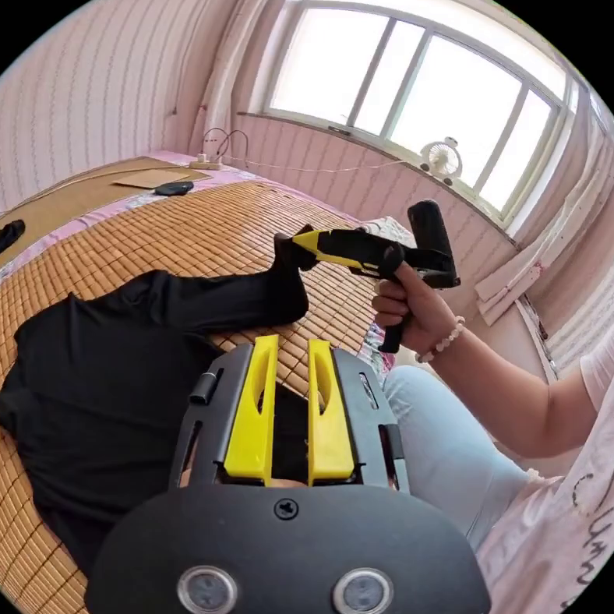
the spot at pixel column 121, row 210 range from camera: 54 cm
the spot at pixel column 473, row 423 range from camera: 27 cm
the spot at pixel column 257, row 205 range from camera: 79 cm
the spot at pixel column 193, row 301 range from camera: 37 cm
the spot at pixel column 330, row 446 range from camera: 6 cm
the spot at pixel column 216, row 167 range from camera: 104 cm
